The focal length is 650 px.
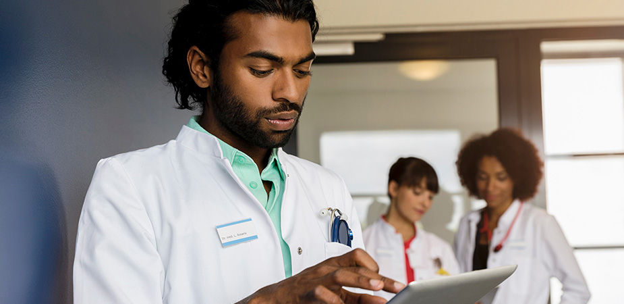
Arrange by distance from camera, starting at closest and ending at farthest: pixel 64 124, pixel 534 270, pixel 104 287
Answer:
pixel 104 287
pixel 64 124
pixel 534 270

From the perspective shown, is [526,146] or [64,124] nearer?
[64,124]

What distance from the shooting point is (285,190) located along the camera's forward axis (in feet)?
3.80

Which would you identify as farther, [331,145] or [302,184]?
[331,145]

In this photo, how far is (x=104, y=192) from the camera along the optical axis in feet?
3.23

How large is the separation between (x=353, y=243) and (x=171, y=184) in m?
0.38

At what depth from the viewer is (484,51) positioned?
328 cm

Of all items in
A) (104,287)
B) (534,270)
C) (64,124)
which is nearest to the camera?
(104,287)

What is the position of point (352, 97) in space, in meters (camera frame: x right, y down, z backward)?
(0.21, -0.28, -3.30)

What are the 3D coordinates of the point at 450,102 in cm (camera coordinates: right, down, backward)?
(70, -25, -327)

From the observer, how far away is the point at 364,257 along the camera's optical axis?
0.82 metres

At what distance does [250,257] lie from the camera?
1.05 metres

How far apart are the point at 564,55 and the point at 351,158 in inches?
46.9

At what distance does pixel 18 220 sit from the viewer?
3.31 ft

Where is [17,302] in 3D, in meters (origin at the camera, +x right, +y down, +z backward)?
(-0.45, 0.23, -1.00)

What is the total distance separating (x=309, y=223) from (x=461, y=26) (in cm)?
236

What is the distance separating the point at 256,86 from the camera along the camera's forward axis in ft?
3.64

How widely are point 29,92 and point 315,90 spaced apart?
2318mm

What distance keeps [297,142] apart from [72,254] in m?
2.11

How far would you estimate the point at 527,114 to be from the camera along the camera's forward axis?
128 inches

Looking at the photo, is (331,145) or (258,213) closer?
(258,213)

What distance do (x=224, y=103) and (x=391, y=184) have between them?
2201mm

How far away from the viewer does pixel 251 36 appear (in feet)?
3.74
